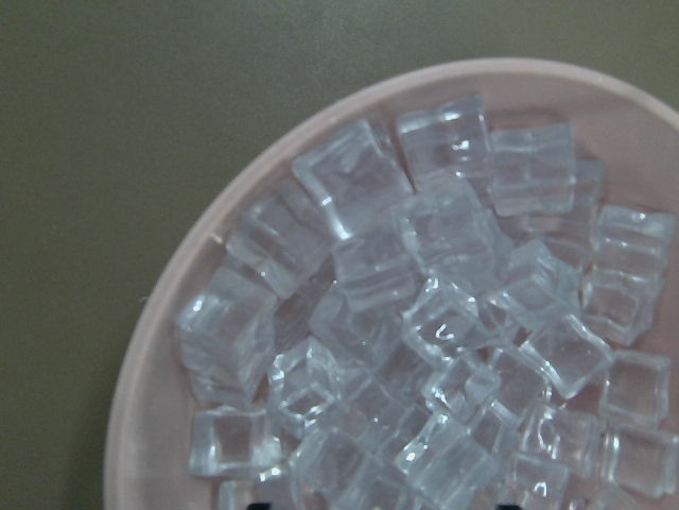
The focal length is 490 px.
Tell me if the ice at <352, 175> is wider than 1cm. Return a boolean. -> True
What's the distance to the ice at <352, 175> from the camera position? -> Around 17.5cm.
